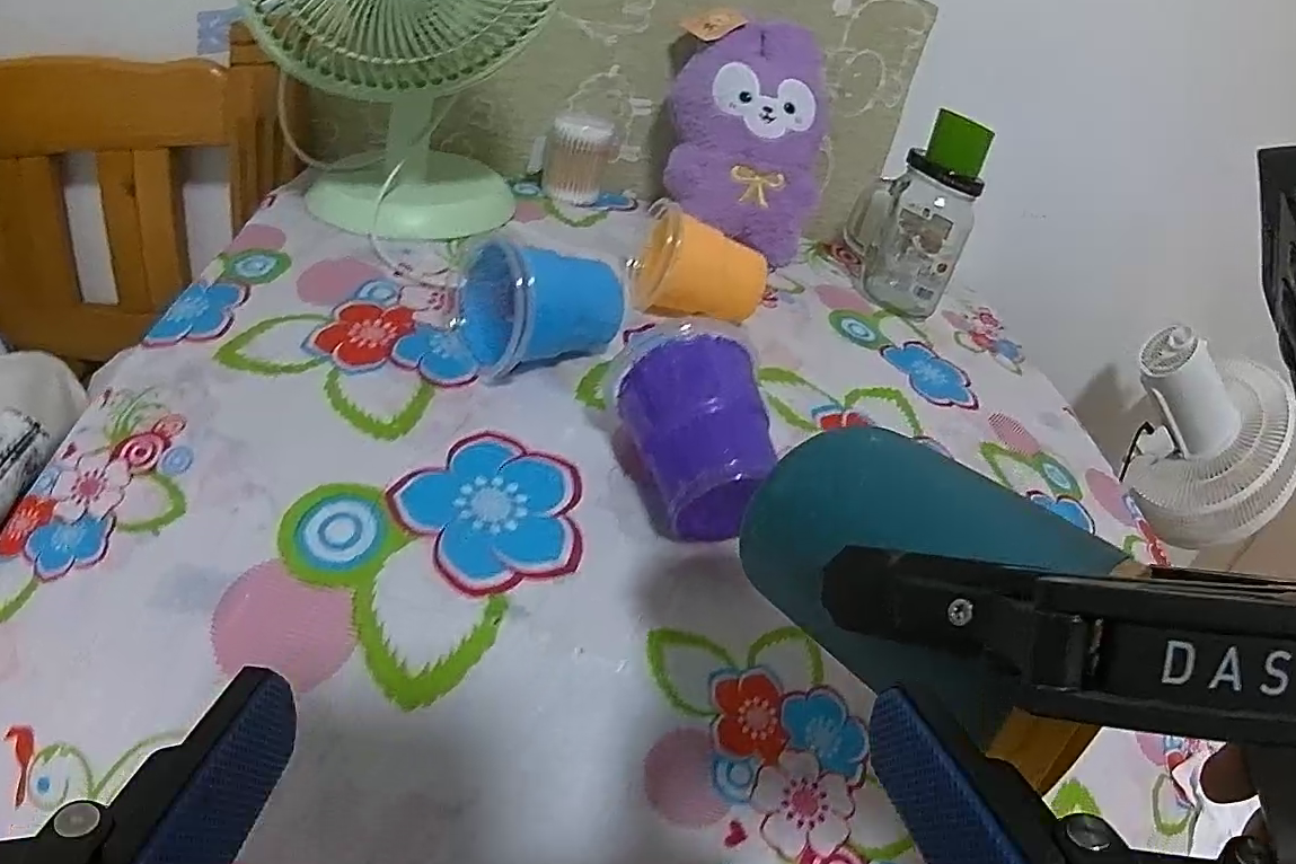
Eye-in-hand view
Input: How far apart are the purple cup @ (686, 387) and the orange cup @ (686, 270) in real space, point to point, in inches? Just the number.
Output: 6.4
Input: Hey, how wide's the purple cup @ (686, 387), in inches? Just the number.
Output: 2.4
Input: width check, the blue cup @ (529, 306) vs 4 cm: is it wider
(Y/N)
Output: Y.
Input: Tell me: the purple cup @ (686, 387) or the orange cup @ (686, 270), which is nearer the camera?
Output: purple cup
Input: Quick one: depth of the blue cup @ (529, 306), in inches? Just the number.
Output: 13.2
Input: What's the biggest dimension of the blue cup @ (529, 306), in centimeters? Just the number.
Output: 9.4
